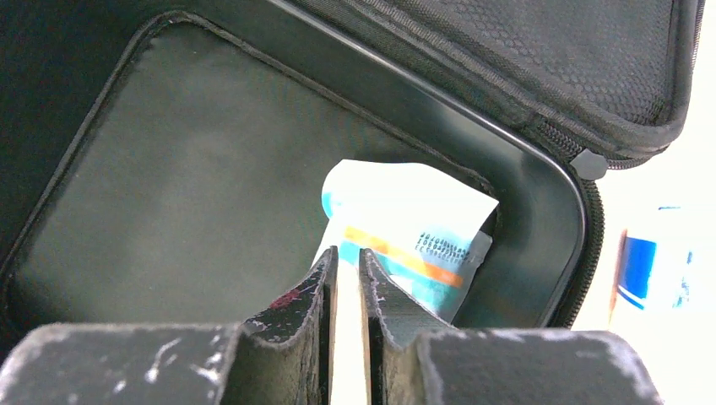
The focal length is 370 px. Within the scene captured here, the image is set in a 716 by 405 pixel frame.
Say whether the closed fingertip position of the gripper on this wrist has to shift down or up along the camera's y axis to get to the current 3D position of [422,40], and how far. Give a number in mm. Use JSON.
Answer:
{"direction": "up", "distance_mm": 78}

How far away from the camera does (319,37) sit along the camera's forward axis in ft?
0.477

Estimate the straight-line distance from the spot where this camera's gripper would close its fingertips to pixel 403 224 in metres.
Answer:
0.050

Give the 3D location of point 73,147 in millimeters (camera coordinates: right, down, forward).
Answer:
(-159, -32, 201)

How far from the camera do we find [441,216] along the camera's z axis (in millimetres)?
191

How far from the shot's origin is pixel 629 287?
0.696ft

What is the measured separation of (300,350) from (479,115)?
0.118 metres

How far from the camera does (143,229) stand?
207 mm

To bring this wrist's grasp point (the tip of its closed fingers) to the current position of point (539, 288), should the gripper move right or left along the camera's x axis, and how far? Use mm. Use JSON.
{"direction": "right", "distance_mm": 80}

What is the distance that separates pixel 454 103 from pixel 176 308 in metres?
0.185

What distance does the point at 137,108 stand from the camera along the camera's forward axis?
0.673 ft

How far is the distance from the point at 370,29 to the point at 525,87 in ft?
0.192

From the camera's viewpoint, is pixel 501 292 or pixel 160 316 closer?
pixel 501 292

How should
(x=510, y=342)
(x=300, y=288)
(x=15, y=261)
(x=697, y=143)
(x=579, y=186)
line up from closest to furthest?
(x=510, y=342) → (x=300, y=288) → (x=579, y=186) → (x=15, y=261) → (x=697, y=143)

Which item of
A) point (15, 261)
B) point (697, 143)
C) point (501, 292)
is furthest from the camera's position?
point (697, 143)

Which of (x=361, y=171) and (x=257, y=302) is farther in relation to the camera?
(x=257, y=302)

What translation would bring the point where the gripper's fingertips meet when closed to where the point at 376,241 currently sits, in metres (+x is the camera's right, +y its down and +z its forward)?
(0.013, -0.002, 0.039)

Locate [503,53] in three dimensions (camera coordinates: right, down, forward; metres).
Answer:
(0.048, -0.050, 0.119)

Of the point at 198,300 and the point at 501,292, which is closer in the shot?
the point at 501,292

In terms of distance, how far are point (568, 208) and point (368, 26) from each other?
107 mm

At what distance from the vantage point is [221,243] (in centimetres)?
20.9

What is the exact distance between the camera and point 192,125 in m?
0.207

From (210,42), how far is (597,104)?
0.639 ft

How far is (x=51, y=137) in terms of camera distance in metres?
0.187

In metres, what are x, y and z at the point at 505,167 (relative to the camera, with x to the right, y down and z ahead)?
(0.068, -0.017, 0.169)

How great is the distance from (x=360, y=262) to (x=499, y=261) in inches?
3.85

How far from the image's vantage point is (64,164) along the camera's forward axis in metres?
0.201
